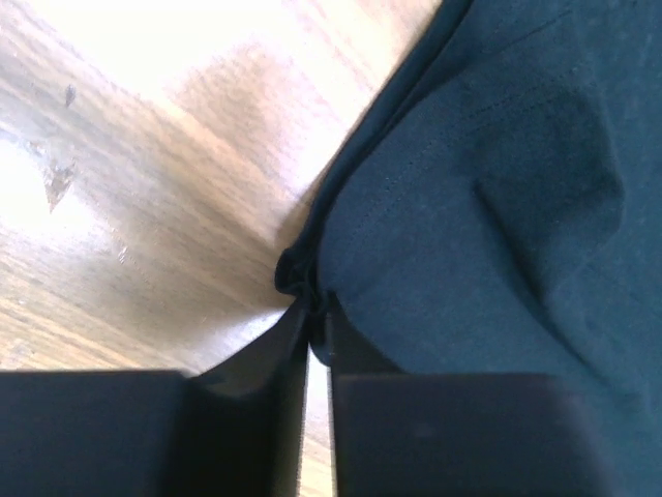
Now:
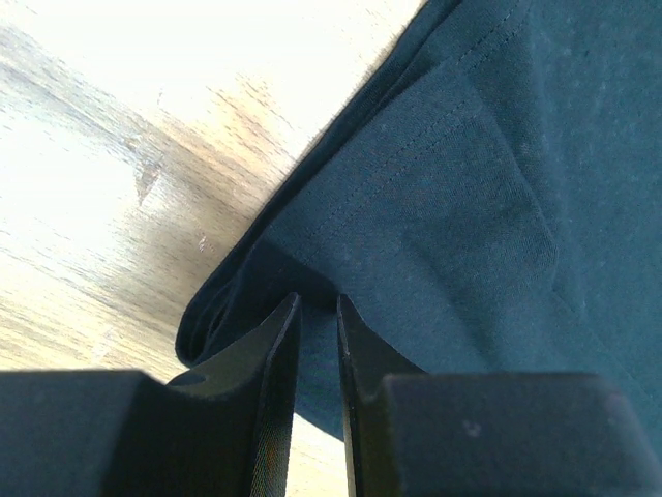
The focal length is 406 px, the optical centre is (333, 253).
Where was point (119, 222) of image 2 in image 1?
[27, 230]
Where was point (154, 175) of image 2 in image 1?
[66, 182]
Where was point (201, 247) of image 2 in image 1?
[121, 259]
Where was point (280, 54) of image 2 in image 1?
[204, 58]
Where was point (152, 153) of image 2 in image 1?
[63, 158]
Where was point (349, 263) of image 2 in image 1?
moved
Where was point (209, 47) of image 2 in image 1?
[124, 47]
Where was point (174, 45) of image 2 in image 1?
[84, 43]
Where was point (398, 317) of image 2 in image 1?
hidden
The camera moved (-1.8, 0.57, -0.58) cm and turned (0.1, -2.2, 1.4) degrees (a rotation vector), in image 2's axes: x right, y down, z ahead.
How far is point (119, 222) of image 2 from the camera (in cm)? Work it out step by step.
Match in image 1: (27, 230)
Lens distortion: small
With the camera's turn undone = (27, 230) rotated by (-0.1, 2.2, -1.4) degrees = (50, 238)
Shift in x = 50 - 119 = -69 px
Pixels from centre = 50 - 333 = -283 px
Depth = (focal length · move right - pixels from centre · move ahead) / shift = (406 · (-1.8) - (-283) · (-0.58)) / (-69) = (-730.8 - 164.14) / (-69) = -894.94 / (-69) = 13.0 cm
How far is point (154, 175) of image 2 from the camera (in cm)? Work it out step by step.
Match in image 1: (66, 182)
Lens distortion: small
With the camera's turn undone = (66, 182) rotated by (-0.1, 2.2, -1.4) degrees = (86, 191)
Shift in x = 86 - 154 = -68 px
Pixels from centre = 86 - 333 = -247 px
Depth = (focal length · move right - pixels from centre · move ahead) / shift = (406 · (-1.8) - (-247) · (-0.58)) / (-68) = (-730.8 - 143.26) / (-68) = -874.06 / (-68) = 12.9 cm
